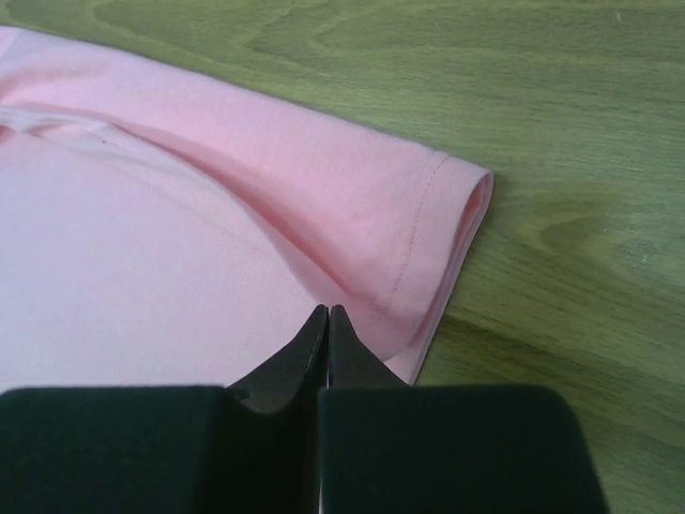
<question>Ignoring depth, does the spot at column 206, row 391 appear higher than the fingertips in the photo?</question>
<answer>no</answer>
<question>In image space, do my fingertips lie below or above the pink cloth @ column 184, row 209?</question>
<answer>below</answer>
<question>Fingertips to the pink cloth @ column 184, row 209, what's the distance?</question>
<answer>roughly 5.1 inches</answer>
